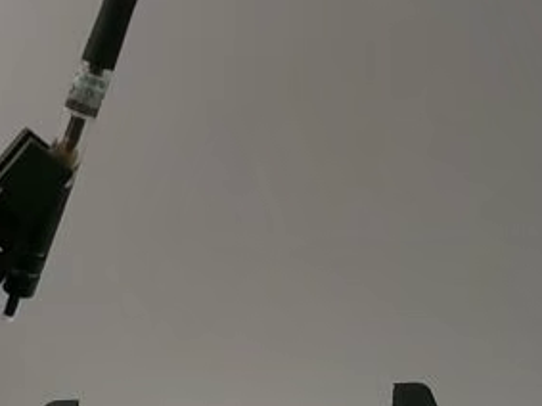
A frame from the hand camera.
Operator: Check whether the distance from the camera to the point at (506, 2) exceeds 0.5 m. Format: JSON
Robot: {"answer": false}
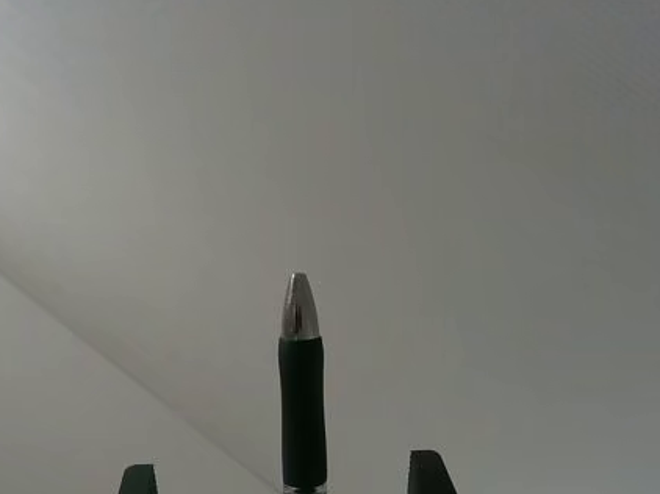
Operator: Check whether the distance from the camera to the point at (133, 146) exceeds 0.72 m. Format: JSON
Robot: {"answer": false}
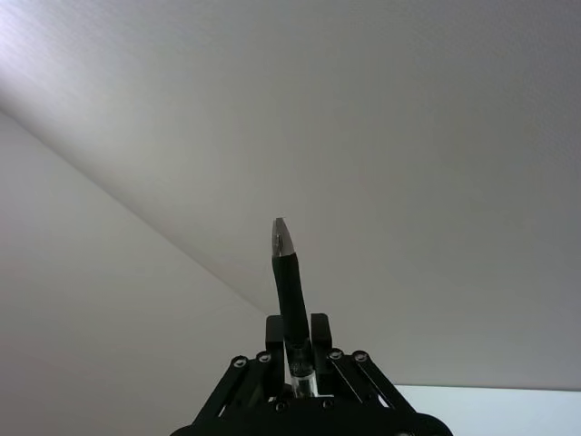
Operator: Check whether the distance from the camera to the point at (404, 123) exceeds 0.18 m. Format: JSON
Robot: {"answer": true}
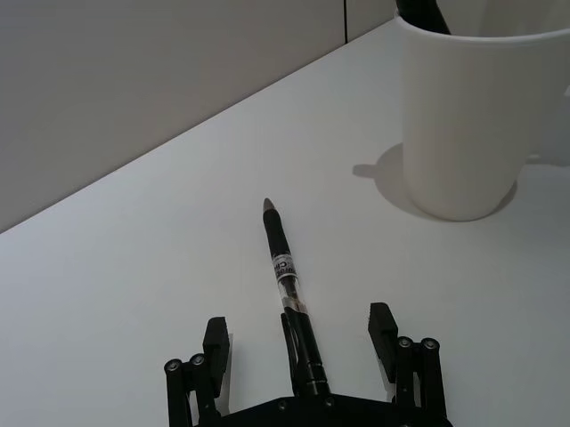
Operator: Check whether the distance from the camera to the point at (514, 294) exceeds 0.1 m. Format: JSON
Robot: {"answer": true}
